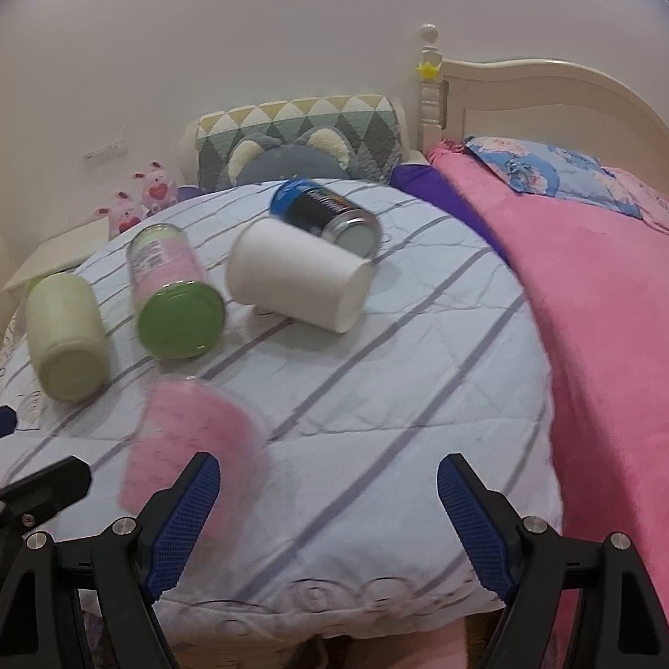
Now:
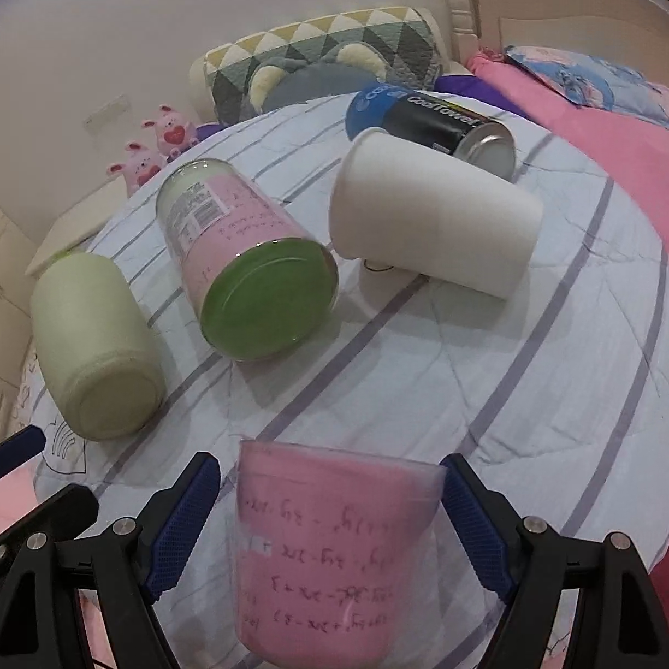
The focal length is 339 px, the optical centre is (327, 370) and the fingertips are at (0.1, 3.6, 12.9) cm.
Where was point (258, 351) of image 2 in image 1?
[169, 355]
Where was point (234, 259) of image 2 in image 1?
[159, 290]
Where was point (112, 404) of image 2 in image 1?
[72, 373]
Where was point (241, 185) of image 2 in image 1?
[183, 247]
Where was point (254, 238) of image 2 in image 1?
[175, 279]
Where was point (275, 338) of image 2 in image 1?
[181, 348]
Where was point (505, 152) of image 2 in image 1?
[367, 231]
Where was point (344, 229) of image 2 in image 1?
[234, 282]
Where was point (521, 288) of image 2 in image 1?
[356, 327]
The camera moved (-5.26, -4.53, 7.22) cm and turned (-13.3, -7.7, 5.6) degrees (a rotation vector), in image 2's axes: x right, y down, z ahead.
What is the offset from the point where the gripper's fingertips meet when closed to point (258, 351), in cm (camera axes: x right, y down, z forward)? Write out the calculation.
Same point in image 1: (169, 355)
Lens distortion: small
Without the rotation = (169, 355) rotated by (13.3, 7.7, -5.6) degrees = (213, 290)
Disparity in y = 290 - 351 = -61 px
Pixels from centre = 290 - 370 = -80 px
Depth = (focal length * move down - pixels from centre * move ahead) / disparity = (339 * (-4.53) - (-80) * 7.22) / (-61) = (-1535.67 - (-577.6)) / (-61) = -958.07 / (-61) = 15.7 cm
Right of the camera = (x - centre x) * depth / focal length = (258 - 327) * 15.7 / 339 = -3.2 cm
Down from the camera = (y - centre y) * depth / focal length = (351 - 370) * 15.7 / 339 = -0.9 cm
Offset = (right, down, depth) - fingertips = (-3.2, -0.9, 15.7) - (0.1, 3.6, 12.9) = (-3.3, -4.5, 2.8) cm
Between the fingers? no
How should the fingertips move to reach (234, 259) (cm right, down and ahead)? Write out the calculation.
Same point in image 1: (159, 290)
Lens distortion: too large to triangulate
Depth by eye ~ 11.7 cm
Right of the camera ~ -3.4 cm
Down from the camera ~ -4.1 cm
Offset = (right, down, depth) - fingertips = (-3.4, -4.1, 11.7) - (0.1, 3.6, 12.9) = (-3.5, -7.7, -1.2) cm
Between the fingers? no
